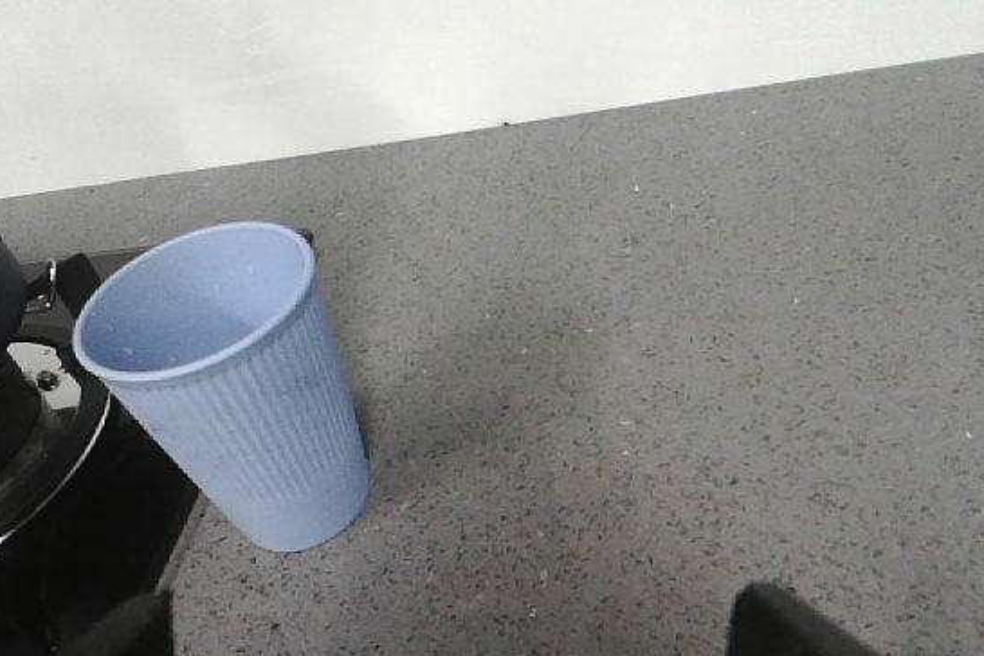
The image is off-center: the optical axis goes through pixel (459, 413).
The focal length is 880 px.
If the gripper had to move its fingertip point to the light blue ribbed cup, what x, y, z displacement in m along the camera axes (x right, y down, z forward) would that be?
Answer:
(-0.097, -0.062, 0.219)
